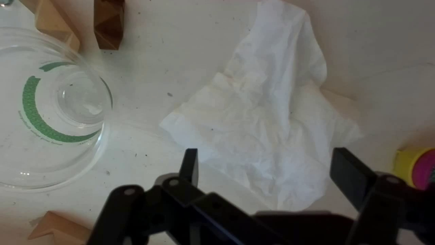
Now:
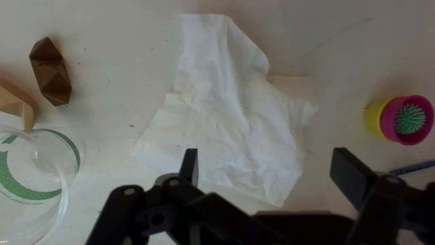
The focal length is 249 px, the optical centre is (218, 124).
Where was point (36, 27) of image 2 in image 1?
out of view
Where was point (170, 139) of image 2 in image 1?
[206, 120]
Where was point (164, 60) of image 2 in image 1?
[224, 38]
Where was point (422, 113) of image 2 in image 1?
out of view
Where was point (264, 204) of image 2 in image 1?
hidden
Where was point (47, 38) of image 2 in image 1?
out of view
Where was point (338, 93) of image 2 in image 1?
[379, 127]
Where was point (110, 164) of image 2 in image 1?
[135, 127]
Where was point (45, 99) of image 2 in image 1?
[93, 38]
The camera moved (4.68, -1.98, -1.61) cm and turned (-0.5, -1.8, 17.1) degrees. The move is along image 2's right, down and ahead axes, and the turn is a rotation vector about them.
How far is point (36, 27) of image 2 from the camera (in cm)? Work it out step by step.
Match in image 1: out of view, so can't triangulate
Estimated depth ≈ 24.3 cm
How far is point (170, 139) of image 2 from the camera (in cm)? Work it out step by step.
Match in image 1: (206, 120)
Lens distortion: small
With the camera's turn undone = (206, 120) rotated by (0.5, 1.8, -17.1) degrees = (213, 120)
Shift in x = 213 − 170 = 43 px
Pixels from centre = 213 − 218 = -5 px
Depth = (focal length × move right − pixels from centre × move ahead) / shift = (249 × 4.68 − (-5) × (-1.61)) / 43 = (1165.32 − 8.05) / 43 = 1157.27 / 43 = 26.9 cm
